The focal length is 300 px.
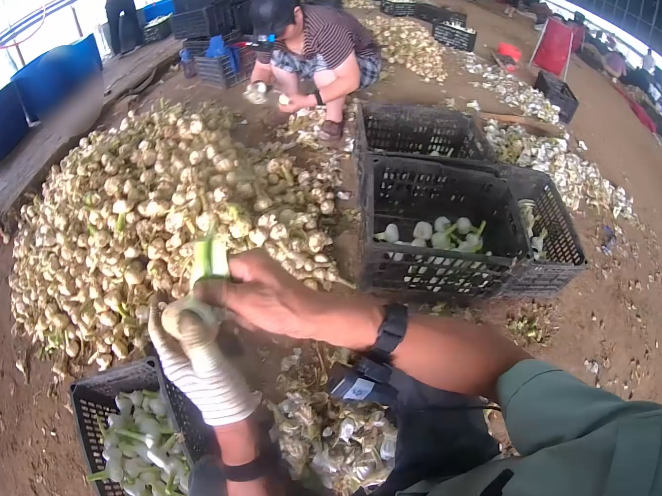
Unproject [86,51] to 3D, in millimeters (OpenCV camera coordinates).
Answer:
(-2545, -2015, 1833)

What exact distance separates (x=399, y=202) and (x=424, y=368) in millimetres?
815

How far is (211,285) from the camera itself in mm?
263

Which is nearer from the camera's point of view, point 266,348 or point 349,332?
point 349,332

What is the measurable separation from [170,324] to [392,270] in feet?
2.267

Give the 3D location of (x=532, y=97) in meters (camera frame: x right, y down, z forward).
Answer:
(1.580, -1.131, 1.734)

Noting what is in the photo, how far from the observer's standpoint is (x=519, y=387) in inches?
9.26

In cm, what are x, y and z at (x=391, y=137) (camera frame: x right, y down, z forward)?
(25.5, -45.8, 118.2)

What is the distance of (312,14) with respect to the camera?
3.070 feet

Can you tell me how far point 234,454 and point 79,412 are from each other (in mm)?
588

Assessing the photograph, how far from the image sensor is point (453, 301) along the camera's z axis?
90.5 centimetres

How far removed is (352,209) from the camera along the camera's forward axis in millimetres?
1105

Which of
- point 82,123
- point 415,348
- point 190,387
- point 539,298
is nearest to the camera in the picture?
point 190,387

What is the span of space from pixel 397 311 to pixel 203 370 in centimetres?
18.7

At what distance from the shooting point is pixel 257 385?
2.496ft

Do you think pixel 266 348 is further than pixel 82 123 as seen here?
No

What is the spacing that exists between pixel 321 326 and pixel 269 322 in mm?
47

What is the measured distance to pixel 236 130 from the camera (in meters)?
1.434

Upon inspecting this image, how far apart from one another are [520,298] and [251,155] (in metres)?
1.243

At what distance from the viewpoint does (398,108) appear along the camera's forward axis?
1.088 meters

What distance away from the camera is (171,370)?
23.8 cm

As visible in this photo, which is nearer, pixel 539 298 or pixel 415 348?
pixel 415 348

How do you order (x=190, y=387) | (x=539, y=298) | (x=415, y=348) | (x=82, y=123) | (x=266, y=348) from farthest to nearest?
1. (x=82, y=123)
2. (x=539, y=298)
3. (x=266, y=348)
4. (x=415, y=348)
5. (x=190, y=387)
